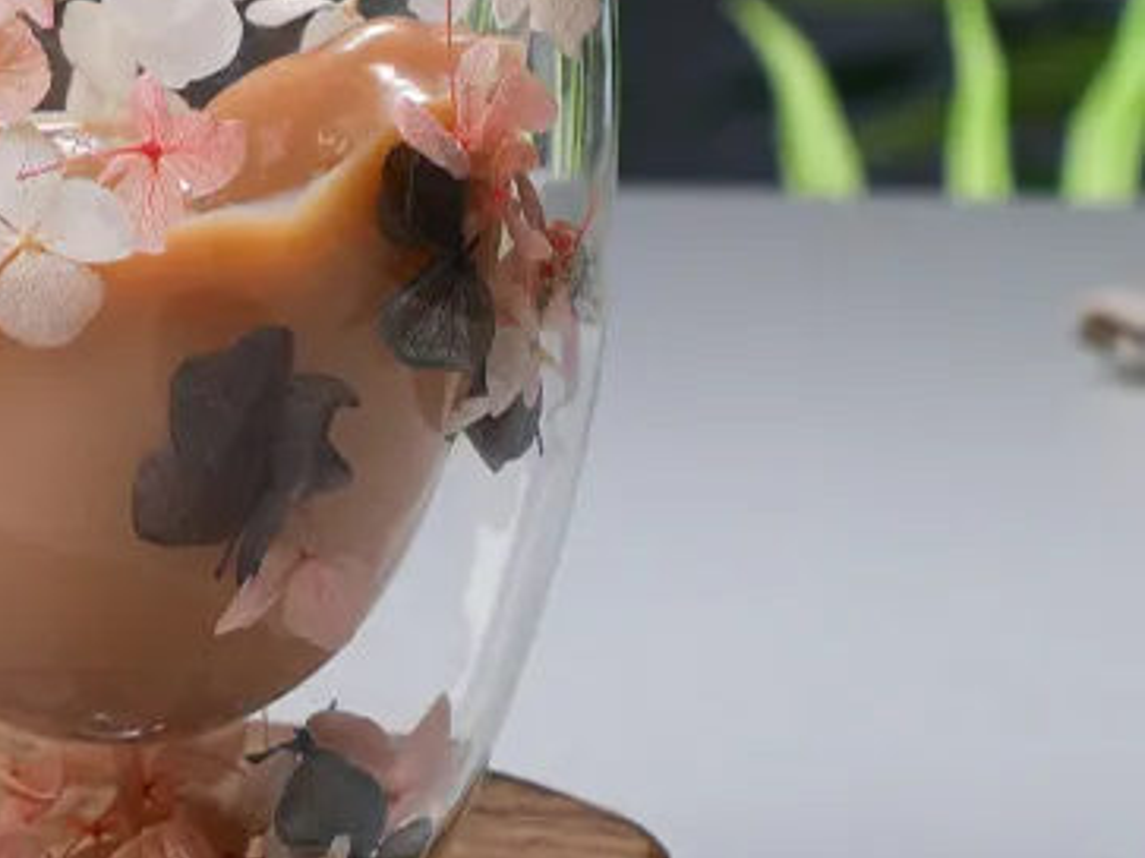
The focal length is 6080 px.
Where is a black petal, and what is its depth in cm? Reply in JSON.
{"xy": [241, 449], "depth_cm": 51.3}
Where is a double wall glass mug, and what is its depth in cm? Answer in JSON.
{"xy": [83, 285], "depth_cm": 50.9}
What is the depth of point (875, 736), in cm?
63.9
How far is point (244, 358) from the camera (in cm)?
51.2
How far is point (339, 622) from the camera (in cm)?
52.8
